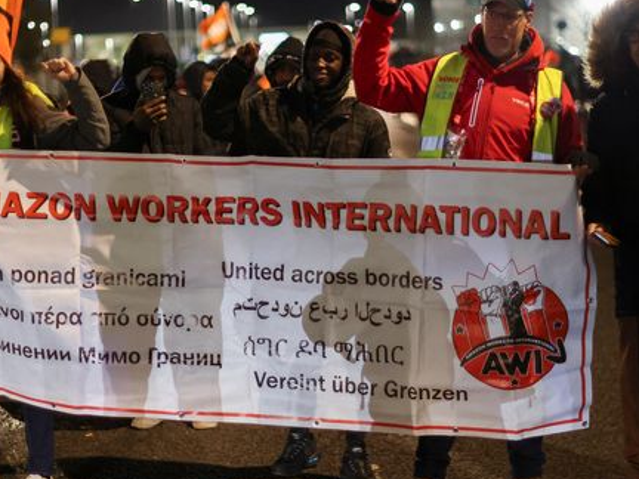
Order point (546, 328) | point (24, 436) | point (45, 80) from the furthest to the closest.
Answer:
point (45, 80) → point (24, 436) → point (546, 328)

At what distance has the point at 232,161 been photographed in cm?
579

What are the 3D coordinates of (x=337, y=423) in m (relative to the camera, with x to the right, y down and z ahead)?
(0.08, 0.77, 5.76)

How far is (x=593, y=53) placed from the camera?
224 inches

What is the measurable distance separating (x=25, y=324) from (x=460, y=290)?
1878 mm

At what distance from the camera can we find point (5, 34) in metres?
6.07

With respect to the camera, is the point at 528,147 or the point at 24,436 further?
the point at 24,436

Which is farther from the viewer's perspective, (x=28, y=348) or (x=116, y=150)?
(x=116, y=150)

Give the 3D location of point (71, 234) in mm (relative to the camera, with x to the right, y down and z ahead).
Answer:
(-1070, -22, 5894)

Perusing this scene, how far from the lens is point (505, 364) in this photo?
5.64m

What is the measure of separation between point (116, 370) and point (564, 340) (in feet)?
6.27

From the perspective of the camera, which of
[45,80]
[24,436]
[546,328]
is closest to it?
[546,328]

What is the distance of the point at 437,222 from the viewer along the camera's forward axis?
5.64 m

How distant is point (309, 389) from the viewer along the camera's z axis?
5.79 m

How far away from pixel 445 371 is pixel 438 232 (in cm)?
58

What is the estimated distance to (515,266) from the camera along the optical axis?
5.60m

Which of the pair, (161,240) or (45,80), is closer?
(161,240)

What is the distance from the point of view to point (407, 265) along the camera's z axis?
568 cm

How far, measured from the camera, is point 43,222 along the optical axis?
232 inches

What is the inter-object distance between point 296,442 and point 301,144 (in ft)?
4.51

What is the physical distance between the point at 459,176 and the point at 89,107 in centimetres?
168

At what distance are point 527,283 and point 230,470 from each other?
1720 millimetres

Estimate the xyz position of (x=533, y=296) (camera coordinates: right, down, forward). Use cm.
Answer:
(87, 23, 560)
